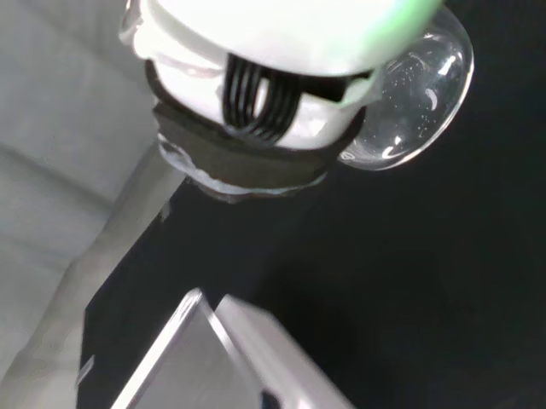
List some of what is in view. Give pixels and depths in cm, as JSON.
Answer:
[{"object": "balance pan", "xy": [184, 365], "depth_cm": 38.9}]

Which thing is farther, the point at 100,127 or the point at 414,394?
the point at 100,127

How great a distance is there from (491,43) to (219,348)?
12.17 inches

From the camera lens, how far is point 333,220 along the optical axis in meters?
0.456

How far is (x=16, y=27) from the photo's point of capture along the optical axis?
878mm

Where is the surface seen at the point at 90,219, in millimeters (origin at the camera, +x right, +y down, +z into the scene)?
(-385, 29, 1087)

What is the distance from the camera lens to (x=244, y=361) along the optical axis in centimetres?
32.9

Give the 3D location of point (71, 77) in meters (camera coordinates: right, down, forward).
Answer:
(-0.370, -0.232, 0.952)

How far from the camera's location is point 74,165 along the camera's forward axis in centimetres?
102.4

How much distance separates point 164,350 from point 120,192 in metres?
0.741

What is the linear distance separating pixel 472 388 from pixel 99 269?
103.9 centimetres

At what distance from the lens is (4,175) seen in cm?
96.8

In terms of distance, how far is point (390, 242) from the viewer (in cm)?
38.9

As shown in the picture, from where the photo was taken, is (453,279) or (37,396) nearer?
(453,279)

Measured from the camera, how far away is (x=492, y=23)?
1.377 ft

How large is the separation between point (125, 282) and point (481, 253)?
0.584m

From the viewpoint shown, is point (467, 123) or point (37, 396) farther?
point (37, 396)

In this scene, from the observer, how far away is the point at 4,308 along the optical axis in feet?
3.526
